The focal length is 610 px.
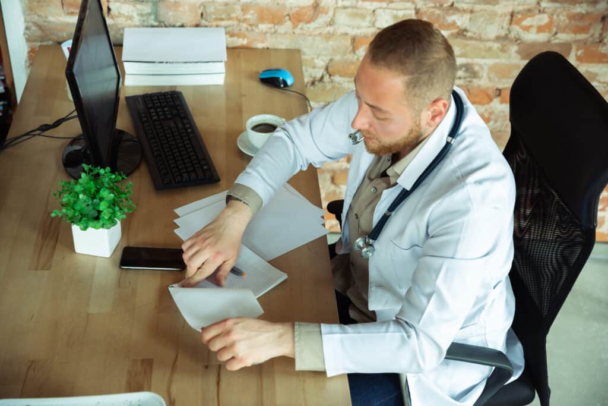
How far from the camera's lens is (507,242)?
1.24 m

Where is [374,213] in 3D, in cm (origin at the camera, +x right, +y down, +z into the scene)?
(16, 2, 136)

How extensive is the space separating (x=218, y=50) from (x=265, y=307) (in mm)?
1036

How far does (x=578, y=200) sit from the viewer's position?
4.09 ft

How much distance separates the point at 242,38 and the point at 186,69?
307 millimetres

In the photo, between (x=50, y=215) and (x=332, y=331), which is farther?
(x=50, y=215)

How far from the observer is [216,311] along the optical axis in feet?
3.89

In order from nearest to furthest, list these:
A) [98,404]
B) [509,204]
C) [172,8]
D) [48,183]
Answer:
[98,404] → [509,204] → [48,183] → [172,8]

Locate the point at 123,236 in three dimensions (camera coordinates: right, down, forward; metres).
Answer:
(-0.41, 0.08, 1.39)

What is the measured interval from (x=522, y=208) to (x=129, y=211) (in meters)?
0.91

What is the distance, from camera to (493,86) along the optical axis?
90.5 inches

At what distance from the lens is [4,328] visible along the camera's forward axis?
115 cm

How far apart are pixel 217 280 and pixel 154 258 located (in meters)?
0.15

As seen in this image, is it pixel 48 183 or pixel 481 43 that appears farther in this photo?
pixel 481 43

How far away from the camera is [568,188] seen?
4.21 feet

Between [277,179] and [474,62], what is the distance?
1.11m

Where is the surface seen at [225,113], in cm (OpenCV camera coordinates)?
(-24, -27, 184)

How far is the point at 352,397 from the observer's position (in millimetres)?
1354

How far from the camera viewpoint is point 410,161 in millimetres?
1295

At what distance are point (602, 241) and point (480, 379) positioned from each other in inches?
64.6

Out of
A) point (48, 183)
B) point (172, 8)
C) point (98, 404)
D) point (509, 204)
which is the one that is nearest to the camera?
point (98, 404)

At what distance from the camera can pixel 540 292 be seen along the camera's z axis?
4.59ft

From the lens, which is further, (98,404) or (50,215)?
(50,215)
